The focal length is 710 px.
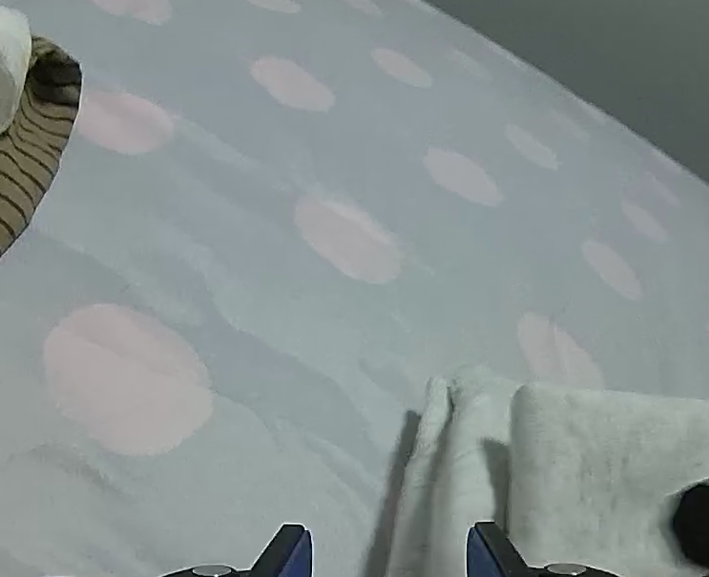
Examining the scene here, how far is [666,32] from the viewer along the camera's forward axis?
1.69 meters

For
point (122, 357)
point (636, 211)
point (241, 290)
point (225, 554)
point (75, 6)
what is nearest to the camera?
point (225, 554)

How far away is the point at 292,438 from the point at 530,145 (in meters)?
0.52

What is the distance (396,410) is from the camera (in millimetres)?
319

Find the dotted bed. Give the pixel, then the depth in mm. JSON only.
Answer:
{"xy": [249, 136], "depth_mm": 442}

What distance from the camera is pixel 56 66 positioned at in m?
0.34

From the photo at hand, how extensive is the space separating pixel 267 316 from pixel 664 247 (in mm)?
519

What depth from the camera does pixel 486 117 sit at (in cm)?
70.8

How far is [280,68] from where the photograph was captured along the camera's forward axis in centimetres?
54.6

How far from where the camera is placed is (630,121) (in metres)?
1.84

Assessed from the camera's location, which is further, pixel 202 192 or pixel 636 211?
pixel 636 211

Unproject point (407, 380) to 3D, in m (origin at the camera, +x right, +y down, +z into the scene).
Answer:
(0.025, 0.044, 0.339)

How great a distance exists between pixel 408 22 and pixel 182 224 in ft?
1.99

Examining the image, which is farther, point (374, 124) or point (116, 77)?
point (374, 124)

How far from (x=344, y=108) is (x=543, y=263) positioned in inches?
7.60

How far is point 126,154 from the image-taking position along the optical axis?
0.37 meters

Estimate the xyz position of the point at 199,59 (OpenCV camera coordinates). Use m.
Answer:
(-0.113, -0.168, 0.496)

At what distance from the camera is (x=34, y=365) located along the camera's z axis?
0.25 metres
